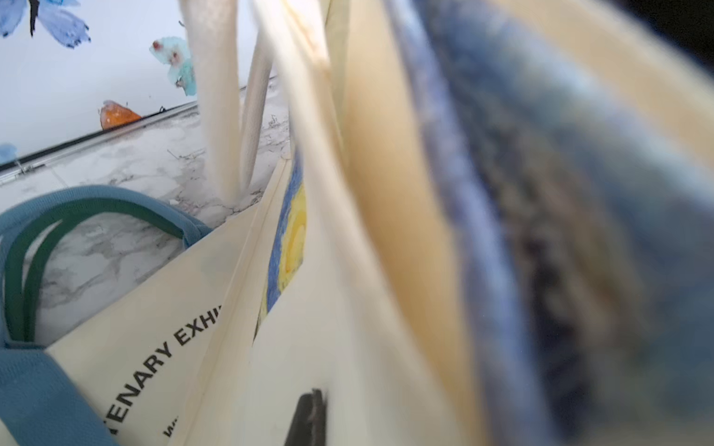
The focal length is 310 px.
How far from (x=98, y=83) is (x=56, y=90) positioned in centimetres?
4.9

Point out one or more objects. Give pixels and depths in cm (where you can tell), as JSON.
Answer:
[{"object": "blue handles", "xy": [32, 404], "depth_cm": 19.1}, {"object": "canvas bag", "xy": [359, 286]}]

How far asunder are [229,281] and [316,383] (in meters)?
0.224

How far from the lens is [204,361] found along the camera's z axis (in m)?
0.229

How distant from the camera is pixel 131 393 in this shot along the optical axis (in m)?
0.222

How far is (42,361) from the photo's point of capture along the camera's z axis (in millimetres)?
205

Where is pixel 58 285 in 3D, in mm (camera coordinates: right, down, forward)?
(-286, 56, 271)

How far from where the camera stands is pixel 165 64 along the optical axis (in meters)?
0.455

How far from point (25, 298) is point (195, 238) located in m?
0.149

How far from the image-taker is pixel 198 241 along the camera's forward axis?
30.2 centimetres

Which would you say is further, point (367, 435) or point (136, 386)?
point (136, 386)

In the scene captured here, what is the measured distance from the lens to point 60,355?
0.216 metres

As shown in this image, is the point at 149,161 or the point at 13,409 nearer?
the point at 13,409

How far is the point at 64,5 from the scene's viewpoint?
0.333 m

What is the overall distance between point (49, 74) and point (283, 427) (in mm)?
486

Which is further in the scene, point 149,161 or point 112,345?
point 149,161

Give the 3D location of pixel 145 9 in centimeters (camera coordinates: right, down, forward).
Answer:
(-28.5, -26.9, 39.9)

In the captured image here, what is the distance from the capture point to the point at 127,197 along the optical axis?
31.6 cm
